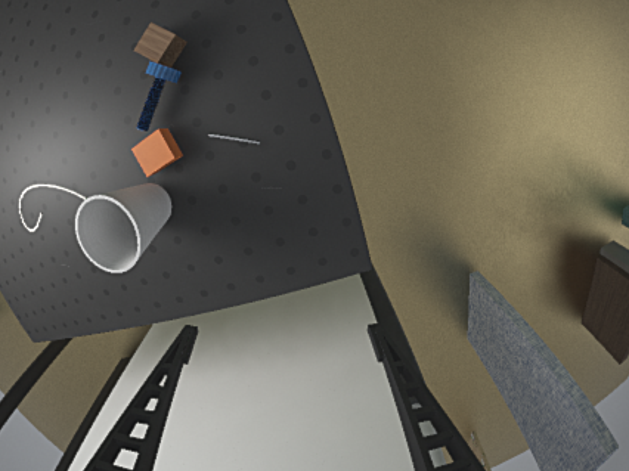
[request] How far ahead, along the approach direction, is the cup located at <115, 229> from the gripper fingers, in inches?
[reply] approximately 7.0 in
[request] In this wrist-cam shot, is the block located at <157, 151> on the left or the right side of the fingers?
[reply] left
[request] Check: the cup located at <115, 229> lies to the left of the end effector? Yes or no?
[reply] yes
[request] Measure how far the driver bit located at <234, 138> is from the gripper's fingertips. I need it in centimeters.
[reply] approximately 23.8 cm
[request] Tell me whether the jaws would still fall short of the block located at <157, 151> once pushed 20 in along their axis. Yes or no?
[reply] no
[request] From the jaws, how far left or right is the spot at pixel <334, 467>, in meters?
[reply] right: 0.089 m
